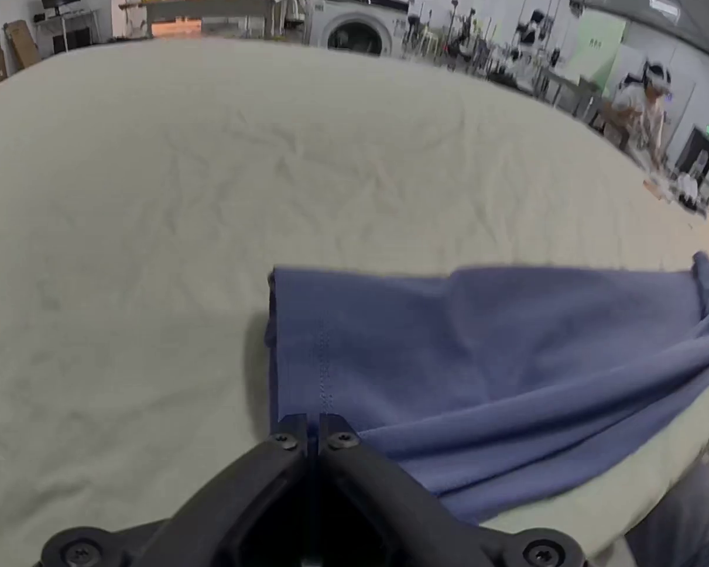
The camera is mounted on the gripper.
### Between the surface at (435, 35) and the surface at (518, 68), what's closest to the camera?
Looks like the surface at (518, 68).

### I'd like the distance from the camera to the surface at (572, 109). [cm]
The depth is 460 cm.

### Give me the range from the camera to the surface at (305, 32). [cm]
Its depth is about 166 cm.

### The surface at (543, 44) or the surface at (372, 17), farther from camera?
The surface at (543, 44) sits farther back.

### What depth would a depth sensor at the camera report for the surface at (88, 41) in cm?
It's 315 cm away.

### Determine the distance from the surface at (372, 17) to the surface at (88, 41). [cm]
Just about 518 cm.

